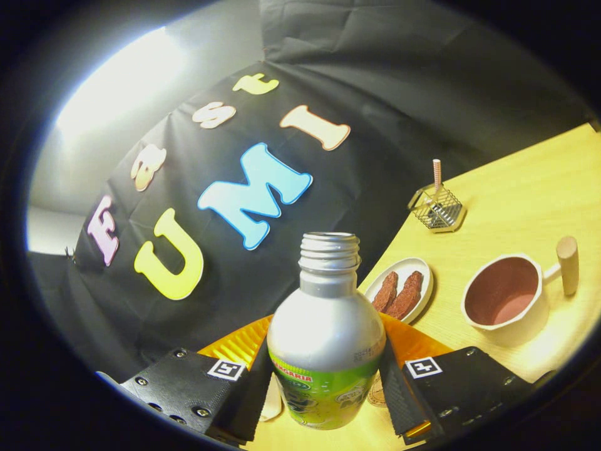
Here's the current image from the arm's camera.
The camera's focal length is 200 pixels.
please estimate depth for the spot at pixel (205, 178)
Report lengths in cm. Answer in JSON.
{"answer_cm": 66.7}
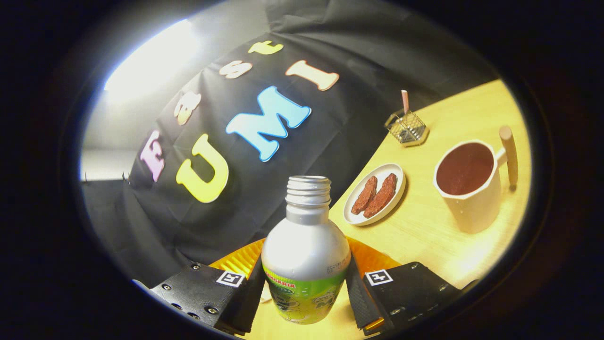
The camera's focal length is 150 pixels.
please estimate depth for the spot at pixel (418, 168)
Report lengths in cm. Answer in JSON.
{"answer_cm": 30.6}
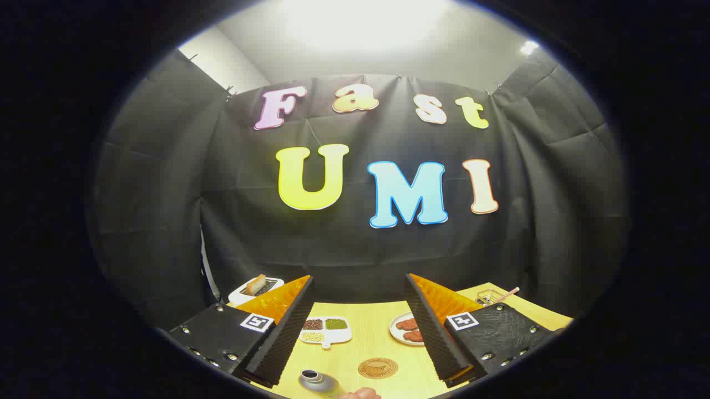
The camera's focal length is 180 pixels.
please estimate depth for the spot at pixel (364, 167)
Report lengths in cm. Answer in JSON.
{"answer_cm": 69.3}
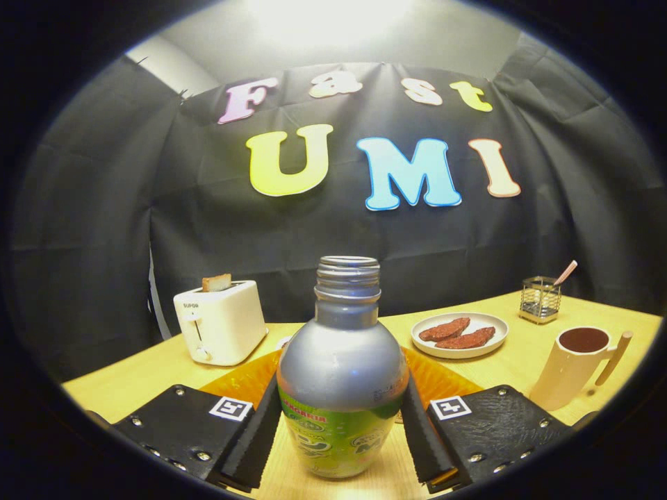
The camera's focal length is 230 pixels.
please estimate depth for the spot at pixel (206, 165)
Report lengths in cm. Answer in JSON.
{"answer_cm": 69.0}
